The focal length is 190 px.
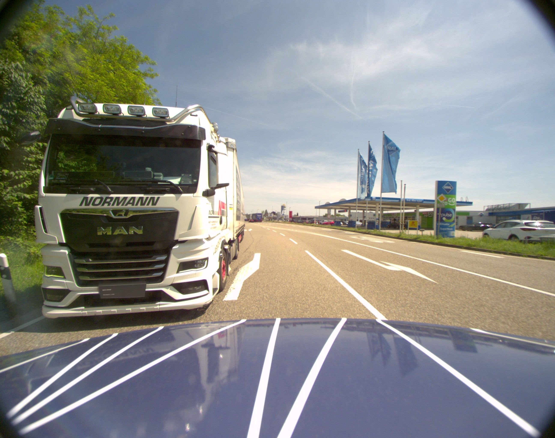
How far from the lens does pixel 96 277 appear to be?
294cm

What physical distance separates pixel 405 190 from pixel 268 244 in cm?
1220

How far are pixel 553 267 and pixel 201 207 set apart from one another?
440 inches

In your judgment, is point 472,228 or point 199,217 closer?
point 199,217

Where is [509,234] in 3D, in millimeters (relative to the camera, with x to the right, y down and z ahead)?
(13933, 831, 11780)

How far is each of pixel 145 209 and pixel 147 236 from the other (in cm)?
38

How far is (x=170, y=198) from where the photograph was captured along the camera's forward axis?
2938 millimetres

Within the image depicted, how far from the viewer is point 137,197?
2.92 meters

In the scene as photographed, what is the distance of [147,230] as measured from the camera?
2.87m

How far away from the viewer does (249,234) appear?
71.5ft

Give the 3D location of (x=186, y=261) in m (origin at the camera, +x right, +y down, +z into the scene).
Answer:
(-1.42, 0.63, 3.00)

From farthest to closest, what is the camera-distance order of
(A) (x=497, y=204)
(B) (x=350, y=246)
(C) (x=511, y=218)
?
(A) (x=497, y=204)
(C) (x=511, y=218)
(B) (x=350, y=246)

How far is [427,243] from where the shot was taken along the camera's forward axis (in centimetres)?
1166

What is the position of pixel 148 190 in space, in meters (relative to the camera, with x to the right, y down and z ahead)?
(-1.90, -0.45, 2.84)

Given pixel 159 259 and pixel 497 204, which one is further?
pixel 497 204

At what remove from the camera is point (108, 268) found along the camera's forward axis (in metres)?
2.88

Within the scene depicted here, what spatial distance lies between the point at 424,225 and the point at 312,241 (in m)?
43.8

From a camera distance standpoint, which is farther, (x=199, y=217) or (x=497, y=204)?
(x=497, y=204)

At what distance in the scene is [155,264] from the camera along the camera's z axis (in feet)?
9.89

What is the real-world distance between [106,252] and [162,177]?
1.93 m

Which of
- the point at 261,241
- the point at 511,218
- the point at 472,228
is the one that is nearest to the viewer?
the point at 261,241

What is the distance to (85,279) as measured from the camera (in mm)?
2811

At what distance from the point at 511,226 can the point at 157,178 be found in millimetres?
19032
